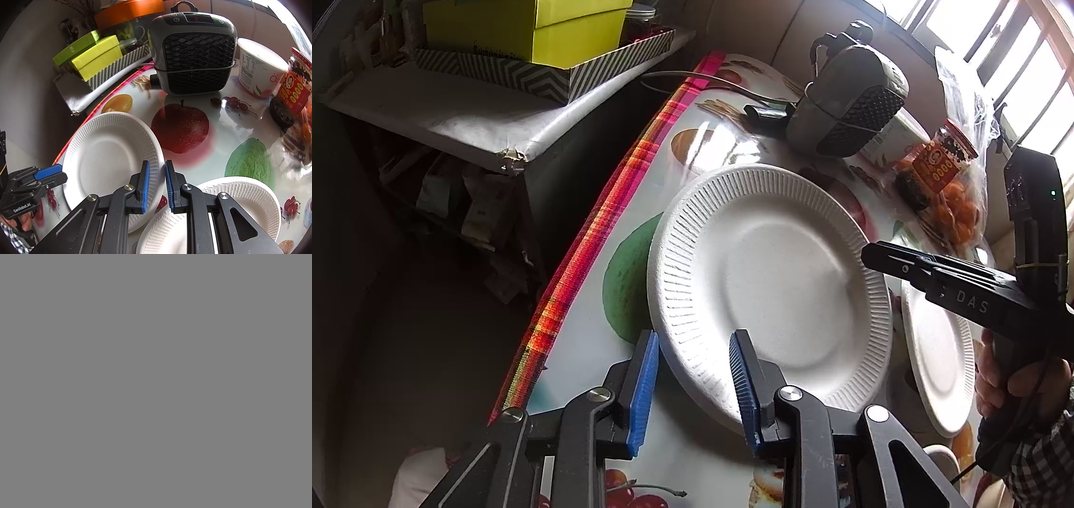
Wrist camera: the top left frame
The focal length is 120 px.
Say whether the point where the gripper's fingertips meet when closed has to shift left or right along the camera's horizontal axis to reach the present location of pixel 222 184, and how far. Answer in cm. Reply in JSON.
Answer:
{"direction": "right", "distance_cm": 6.5}

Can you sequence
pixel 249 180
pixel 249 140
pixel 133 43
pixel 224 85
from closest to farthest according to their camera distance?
1. pixel 249 180
2. pixel 249 140
3. pixel 224 85
4. pixel 133 43

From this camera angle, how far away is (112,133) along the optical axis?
0.552 feet

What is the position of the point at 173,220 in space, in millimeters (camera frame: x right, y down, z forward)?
(17, 86, 94)

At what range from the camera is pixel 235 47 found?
0.102 m

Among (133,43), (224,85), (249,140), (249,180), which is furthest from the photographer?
(133,43)

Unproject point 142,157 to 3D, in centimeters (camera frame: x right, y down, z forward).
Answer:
(-1.5, 2.9, 14.0)

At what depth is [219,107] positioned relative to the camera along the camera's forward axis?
0.171 meters

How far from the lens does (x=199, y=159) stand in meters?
0.138

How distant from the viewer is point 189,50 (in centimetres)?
11.1

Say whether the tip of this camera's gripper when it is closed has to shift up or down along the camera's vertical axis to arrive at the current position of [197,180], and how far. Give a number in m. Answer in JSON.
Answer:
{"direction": "down", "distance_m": 0.018}

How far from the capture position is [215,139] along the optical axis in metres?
0.146

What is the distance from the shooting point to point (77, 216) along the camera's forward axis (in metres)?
0.046

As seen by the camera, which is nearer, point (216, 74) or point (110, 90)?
point (216, 74)

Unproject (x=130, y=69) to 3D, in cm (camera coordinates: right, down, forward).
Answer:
(-8.0, -19.7, 33.3)

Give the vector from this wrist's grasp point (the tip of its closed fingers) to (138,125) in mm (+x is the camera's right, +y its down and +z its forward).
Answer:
(-23, -46, 23)

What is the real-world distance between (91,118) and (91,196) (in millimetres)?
198

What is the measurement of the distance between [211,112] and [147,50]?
31.0cm

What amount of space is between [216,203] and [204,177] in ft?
0.214

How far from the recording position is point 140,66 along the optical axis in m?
0.291

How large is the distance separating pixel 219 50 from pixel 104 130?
0.646 feet

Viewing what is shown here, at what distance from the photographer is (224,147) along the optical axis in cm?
13.7

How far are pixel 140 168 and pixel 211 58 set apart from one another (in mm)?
162

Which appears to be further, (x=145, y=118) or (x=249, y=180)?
(x=145, y=118)

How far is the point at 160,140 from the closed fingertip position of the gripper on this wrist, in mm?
42

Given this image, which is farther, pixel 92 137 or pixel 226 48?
pixel 92 137

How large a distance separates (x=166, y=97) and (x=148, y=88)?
0.046 m
